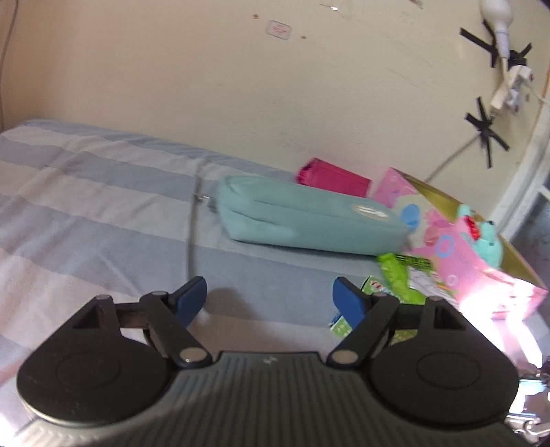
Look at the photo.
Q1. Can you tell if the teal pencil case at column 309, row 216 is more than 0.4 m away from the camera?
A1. no

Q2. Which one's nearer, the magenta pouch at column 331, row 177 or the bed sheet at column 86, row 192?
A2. bed sheet

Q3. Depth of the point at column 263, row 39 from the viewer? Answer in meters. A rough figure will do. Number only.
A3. 0.30

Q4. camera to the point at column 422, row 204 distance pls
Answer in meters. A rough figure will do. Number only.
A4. 0.31

